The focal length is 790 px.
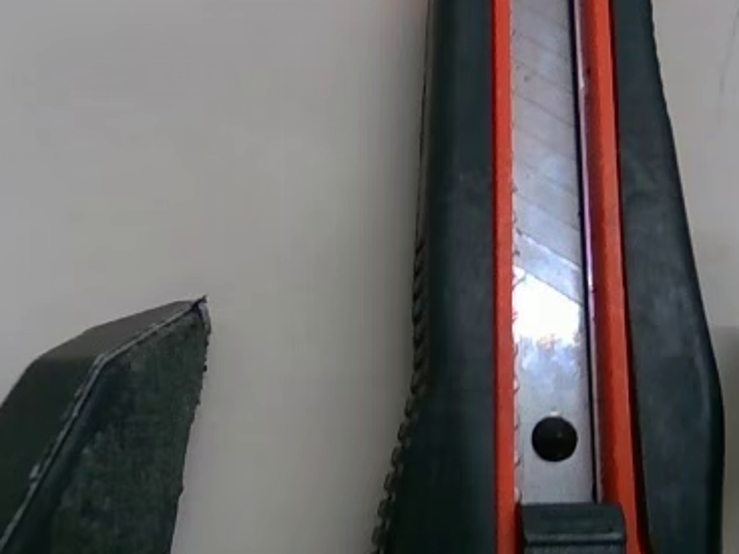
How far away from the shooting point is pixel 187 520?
0.315ft

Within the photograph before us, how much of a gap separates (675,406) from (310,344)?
1.78 inches

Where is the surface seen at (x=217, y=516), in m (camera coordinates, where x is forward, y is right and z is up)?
(0.096, -0.018, -0.028)

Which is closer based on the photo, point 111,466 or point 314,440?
point 111,466

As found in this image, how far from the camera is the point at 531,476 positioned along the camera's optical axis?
0.266ft

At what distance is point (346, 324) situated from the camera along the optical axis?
10.1 centimetres

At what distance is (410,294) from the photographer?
0.332ft

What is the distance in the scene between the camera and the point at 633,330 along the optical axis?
0.083 m

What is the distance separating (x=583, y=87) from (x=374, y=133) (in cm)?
2.8

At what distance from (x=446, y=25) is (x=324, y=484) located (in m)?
0.060

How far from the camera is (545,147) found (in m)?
0.097

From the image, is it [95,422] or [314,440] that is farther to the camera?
[314,440]

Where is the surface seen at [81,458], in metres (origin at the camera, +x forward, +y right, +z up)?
(0.067, -0.023, -0.015)

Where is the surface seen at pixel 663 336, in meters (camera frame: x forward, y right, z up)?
(0.083, 0.032, -0.006)

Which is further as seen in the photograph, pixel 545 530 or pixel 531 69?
pixel 531 69

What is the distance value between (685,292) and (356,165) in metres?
0.046

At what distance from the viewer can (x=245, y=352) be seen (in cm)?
10.2

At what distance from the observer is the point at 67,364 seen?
0.239ft

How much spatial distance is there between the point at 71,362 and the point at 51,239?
43 millimetres

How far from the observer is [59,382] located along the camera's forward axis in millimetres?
71

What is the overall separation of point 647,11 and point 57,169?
82 mm
